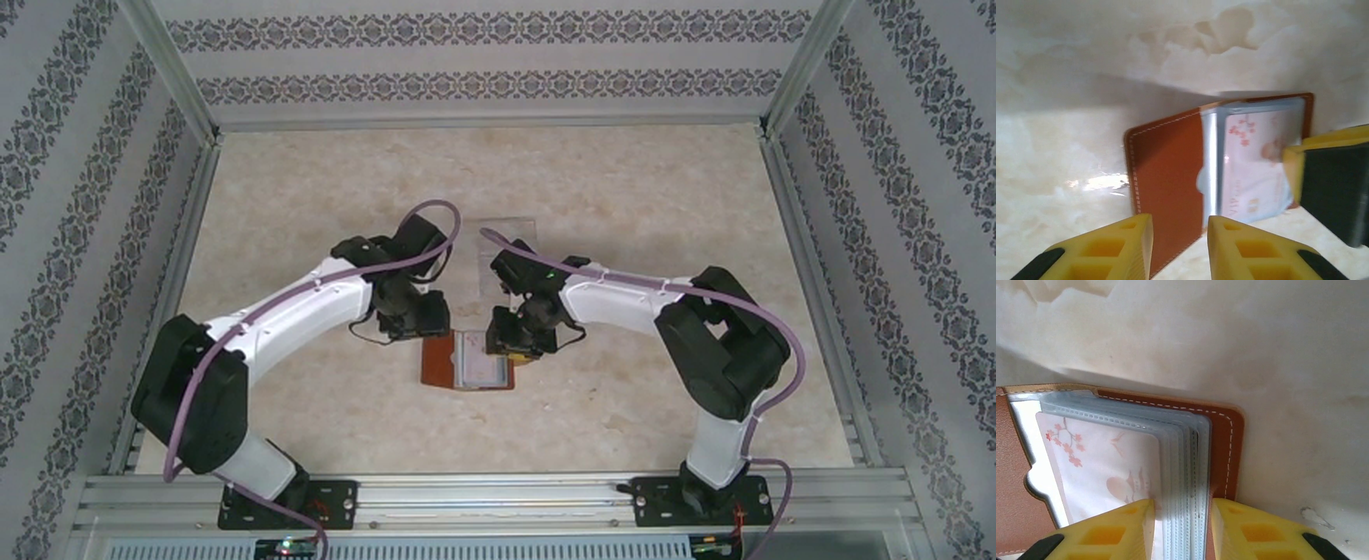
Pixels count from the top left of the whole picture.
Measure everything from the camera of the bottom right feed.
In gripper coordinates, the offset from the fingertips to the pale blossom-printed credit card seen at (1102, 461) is 1.3 in to the left, 0.8 in up and 0.2 in forward.
